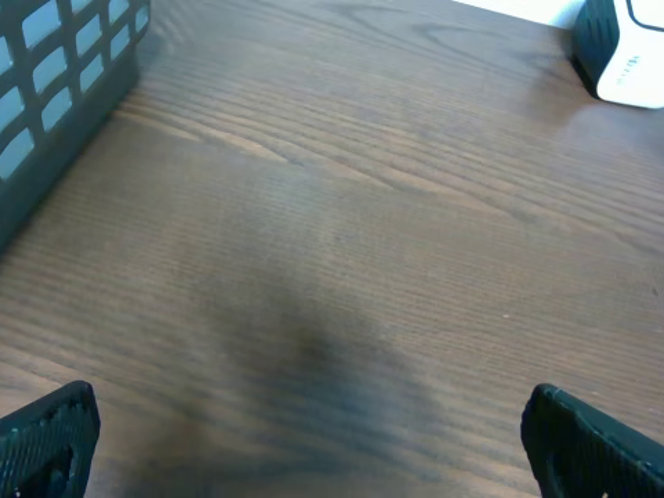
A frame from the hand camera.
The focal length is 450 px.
From where this photo was taken, how far away is the point at (370, 144) (mm)? Return JSON.
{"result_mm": 329}
Is it the point at (305, 448) or the point at (352, 238) that's farther from the camera? Return JSON.
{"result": "point at (352, 238)"}
Distance between the point at (635, 157) and the point at (370, 144) please
Report lengths in mm. Return JSON.
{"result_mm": 238}
the depth at the point at (21, 472) (mm)? Return JSON.
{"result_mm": 71}
From where the camera stands, is the point at (555, 140) or the point at (259, 140) closer? Return JSON.
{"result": "point at (259, 140)"}
